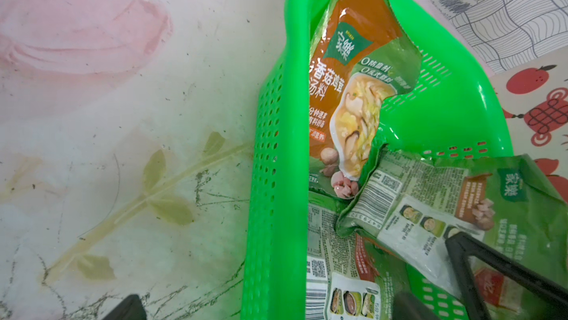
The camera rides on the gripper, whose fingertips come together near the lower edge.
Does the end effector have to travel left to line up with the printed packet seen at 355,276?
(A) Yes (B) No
B
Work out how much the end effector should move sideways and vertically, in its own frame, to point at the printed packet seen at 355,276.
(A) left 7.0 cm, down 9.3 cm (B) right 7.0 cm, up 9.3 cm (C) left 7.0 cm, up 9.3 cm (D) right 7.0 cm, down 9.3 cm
D
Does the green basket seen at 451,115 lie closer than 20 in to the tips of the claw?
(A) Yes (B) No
A
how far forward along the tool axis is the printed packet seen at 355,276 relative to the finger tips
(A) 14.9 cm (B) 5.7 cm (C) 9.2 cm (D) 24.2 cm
C
